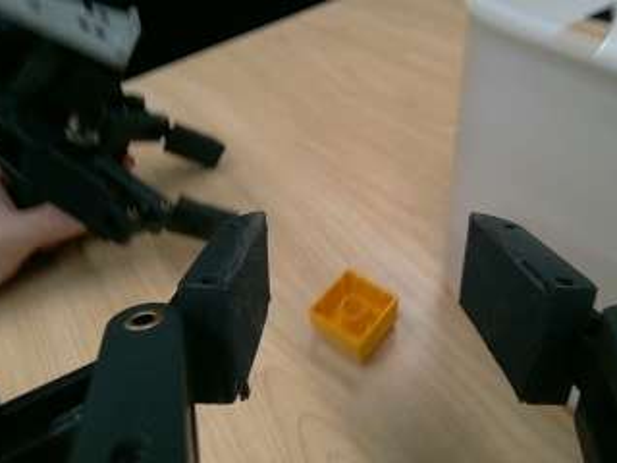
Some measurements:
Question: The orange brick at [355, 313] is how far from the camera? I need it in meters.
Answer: roughly 0.206 meters

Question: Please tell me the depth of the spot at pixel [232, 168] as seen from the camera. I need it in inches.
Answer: roughly 12.8 inches

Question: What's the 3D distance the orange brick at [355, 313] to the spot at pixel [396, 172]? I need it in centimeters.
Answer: roughly 12.6 centimeters

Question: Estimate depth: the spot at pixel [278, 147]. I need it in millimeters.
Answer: roughly 334 millimeters

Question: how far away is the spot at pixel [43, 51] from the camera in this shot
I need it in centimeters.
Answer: roughly 20.1 centimeters

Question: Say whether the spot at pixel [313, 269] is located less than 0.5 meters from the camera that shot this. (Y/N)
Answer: Y

